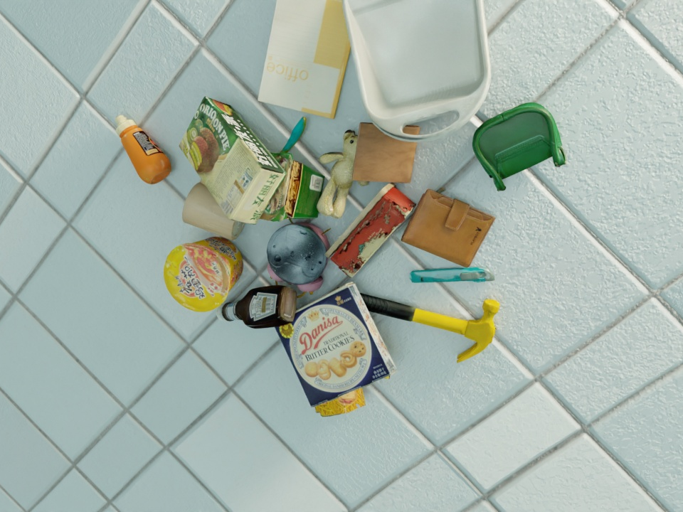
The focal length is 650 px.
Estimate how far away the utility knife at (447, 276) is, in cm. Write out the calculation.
Edges: (410, 275), (492, 274)
True size across the line of sight: about 14.9 cm
Size in pixels = sqrt((492 - 410)^2 + (275 - 274)^2) = 82 px
Depth = focal length * true size / size in pixels = 650 * 14.9 / 82 = 118.1 cm
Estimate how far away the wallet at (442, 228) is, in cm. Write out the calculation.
Edges: (412, 213), (482, 242)
True size across the line of sight: about 13.1 cm
Size in pixels = sqrt((482 - 412)^2 + (242 - 213)^2) = 76 px
Depth = focal length * true size / size in pixels = 650 * 13.1 / 76 = 112.0 cm
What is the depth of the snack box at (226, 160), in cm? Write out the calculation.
Edges: (192, 117), (267, 206)
True size across the line of sight: about 20.5 cm
Size in pixels = sqrt((267 - 192)^2 + (206 - 117)^2) = 116 px
Depth = focal length * true size / size in pixels = 650 * 20.5 / 116 = 114.9 cm
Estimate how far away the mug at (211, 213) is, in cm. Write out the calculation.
Edges: (189, 191), (236, 238)
True size across the line of sight: about 12.7 cm
Size in pixels = sqrt((236 - 189)^2 + (238 - 191)^2) = 66 px
Depth = focal length * true size / size in pixels = 650 * 12.7 / 66 = 125.1 cm
